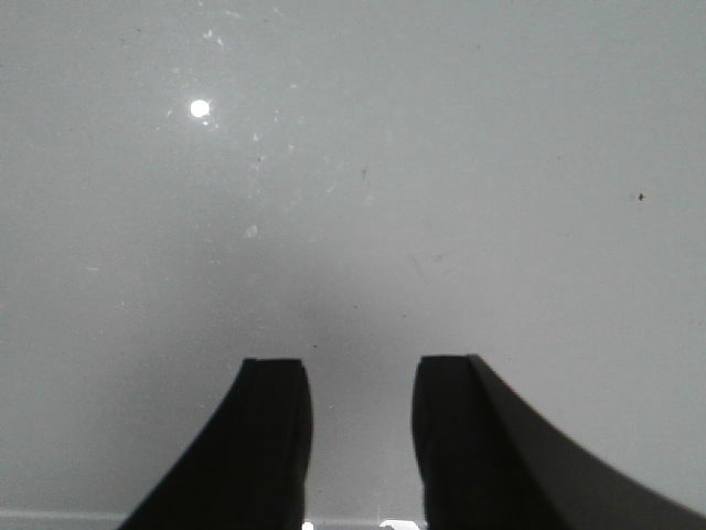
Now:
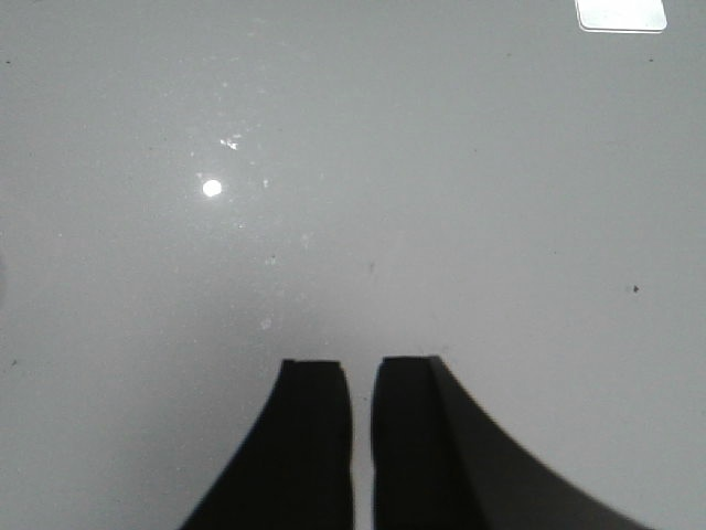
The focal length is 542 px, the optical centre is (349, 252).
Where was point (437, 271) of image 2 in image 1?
[433, 178]
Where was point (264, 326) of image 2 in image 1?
[249, 233]
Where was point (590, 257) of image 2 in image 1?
[597, 166]
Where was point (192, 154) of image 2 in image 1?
[169, 47]
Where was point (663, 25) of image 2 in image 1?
out of view
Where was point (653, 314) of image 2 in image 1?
[658, 225]
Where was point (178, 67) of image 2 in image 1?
out of view
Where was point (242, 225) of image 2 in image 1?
[224, 127]
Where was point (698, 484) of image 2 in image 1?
[693, 396]
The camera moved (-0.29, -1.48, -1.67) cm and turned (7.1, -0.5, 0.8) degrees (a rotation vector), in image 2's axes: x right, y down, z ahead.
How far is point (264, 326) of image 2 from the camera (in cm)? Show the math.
Match in image 1: (249, 233)
Lens distortion: small
Without the rotation = (249, 233) rotated by (-7.1, 0.5, -0.8) degrees = (254, 302)
Shift in y = 302 − 326 = -24 px
Pixels from centre = 302 − 252 = 50 px
Depth = (focal length × move down − pixels from centre × move ahead) / shift = (542 × (-1.48) − 50 × (-1.67)) / (-24) = (-802.16 − (-83.5)) / (-24) = -718.66 / (-24) = 29.9 cm
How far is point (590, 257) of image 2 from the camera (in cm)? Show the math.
Match in image 1: (597, 166)
Lens distortion: small
Without the rotation = (597, 166) rotated by (-7.1, 0.5, -0.8) degrees = (599, 230)
Shift in y = 230 − 257 = -27 px
Pixels from centre = 230 − 252 = -22 px
Depth = (focal length × move down − pixels from centre × move ahead) / shift = (542 × (-1.48) − (-22) × (-1.67)) / (-27) = (-802.16 − 36.74) / (-27) = -838.9 / (-27) = 31.1 cm
